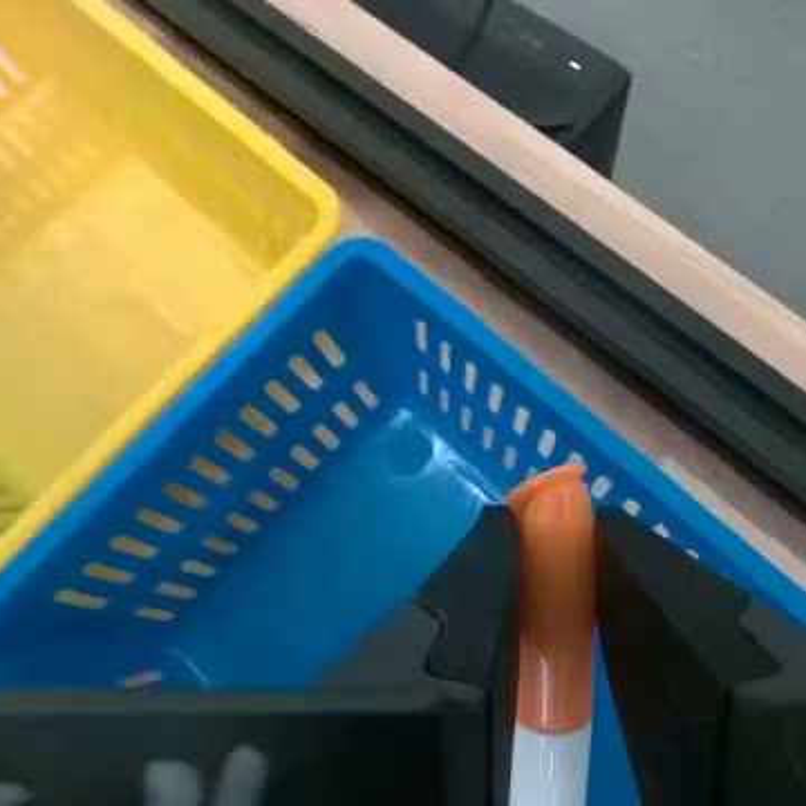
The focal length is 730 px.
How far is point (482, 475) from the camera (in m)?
0.18
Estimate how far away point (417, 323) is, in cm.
15.0
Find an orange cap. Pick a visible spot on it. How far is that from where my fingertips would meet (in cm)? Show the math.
Where the fingertips would meet: pixel (557, 530), depth ≈ 10.9 cm
Orange cap: pixel (551, 504), depth ≈ 10.0 cm
Ahead = object depth - fingertip depth = 10.0 - 10.9 = -0.9 cm
Right of the fingertips ≈ -0.2 cm
Down from the fingertips ≈ -0.5 cm
Straight-line distance = √(ahead² + right² + down²) = √((-0.9)² + (-0.2)² + (-0.5)²) = 1.0 cm
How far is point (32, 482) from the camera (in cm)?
18.8
